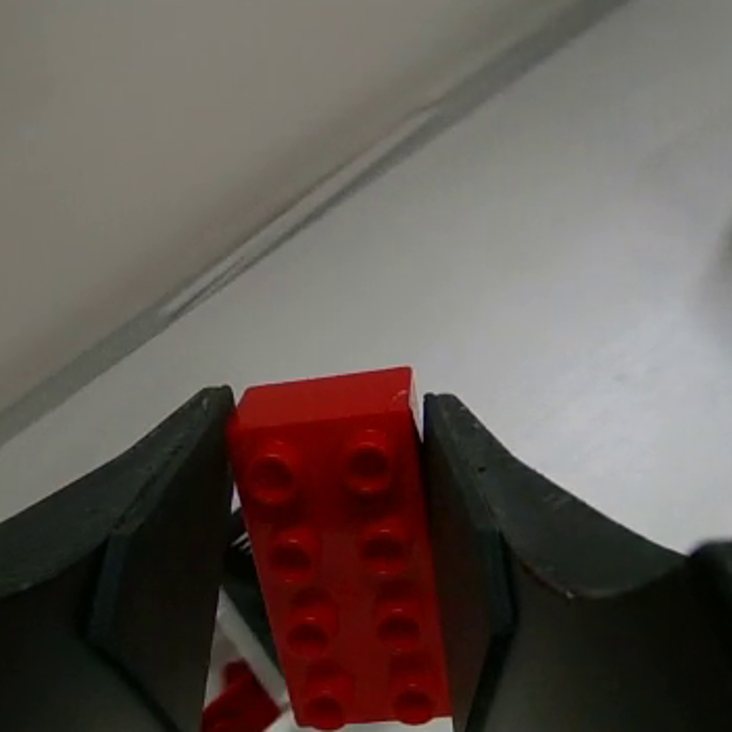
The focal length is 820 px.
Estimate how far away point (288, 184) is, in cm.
56.8
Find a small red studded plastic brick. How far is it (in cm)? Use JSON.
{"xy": [322, 447], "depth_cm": 13.2}
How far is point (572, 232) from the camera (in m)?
0.52
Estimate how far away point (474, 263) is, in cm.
52.6
